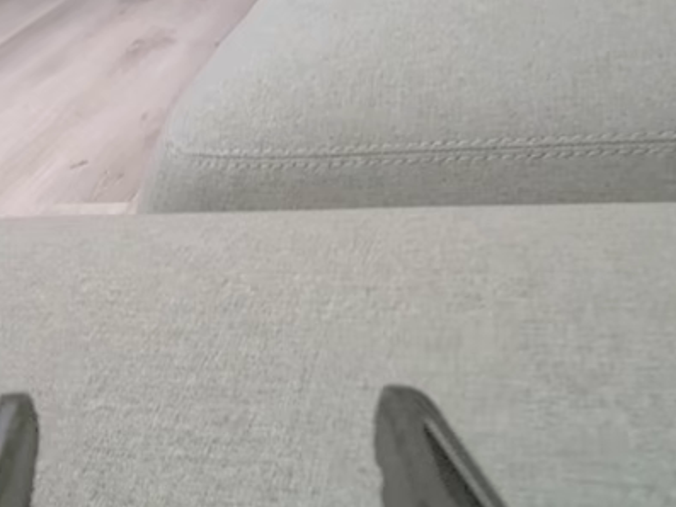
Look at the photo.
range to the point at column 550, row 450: 6.9 inches.
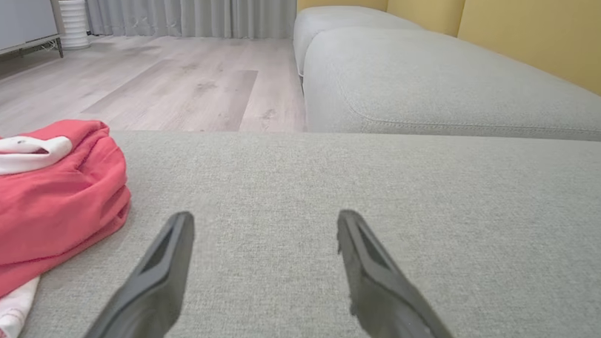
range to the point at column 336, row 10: 87.4 inches.
